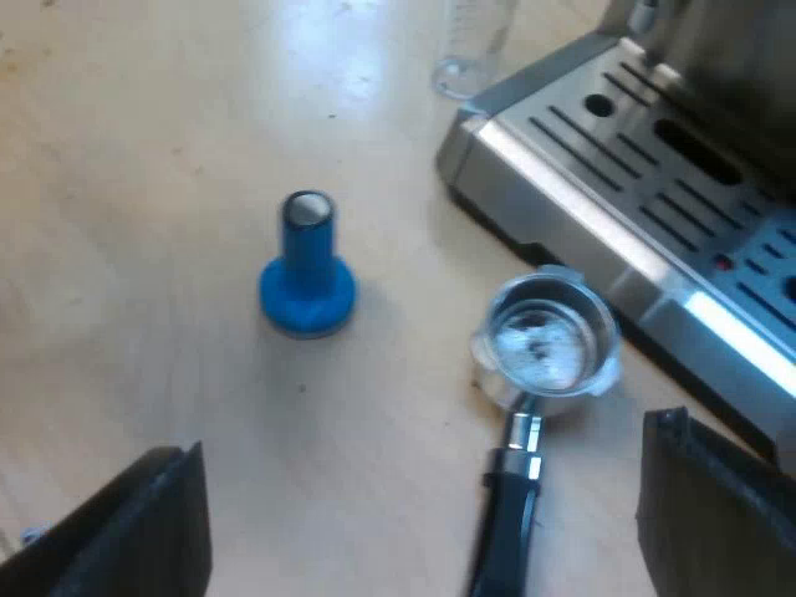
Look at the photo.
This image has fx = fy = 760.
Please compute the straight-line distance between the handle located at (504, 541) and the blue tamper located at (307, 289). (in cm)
Roughly 15.1cm in a straight line.

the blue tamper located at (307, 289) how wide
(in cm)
That'd be about 3.9cm.

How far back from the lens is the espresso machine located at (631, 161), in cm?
Looks like 40.3cm.

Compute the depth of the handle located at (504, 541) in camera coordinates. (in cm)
Approximately 30.9cm.

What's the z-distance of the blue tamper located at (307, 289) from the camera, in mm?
Looks like 372mm.

